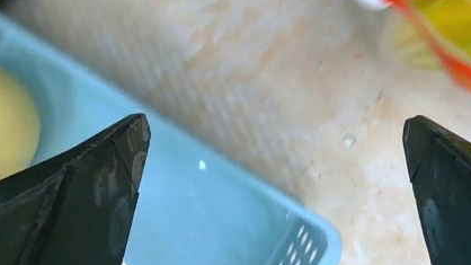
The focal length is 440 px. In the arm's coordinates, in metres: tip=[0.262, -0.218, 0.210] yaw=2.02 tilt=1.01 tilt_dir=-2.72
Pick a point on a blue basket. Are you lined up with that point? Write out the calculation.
Blue basket: at (229, 262)
Spot straight below the gripper: (271, 129)
Offset right in the image: about -0.031 m
Offset up in the image: about -0.098 m
Image right, in the arm's axes = (cos(yaw), sin(yaw)) = (cos(2.02), sin(2.02)) = (-0.434, 0.901)
Image up, in the arm's axes = (-sin(yaw), cos(yaw)) = (-0.901, -0.434)
Move = offset right * image right + offset up * image up = -0.031 * (-0.434, 0.901) + (-0.098) * (-0.901, -0.434) = (0.102, 0.015) m
Goal = tip + move = (0.262, -0.218) + (0.102, 0.015) = (0.364, -0.203) m
Length of the move = sqrt(0.102^2 + 0.015^2) = 0.103 m
Lined up (within 0.02 m)? 0.103 >= 0.02, so no
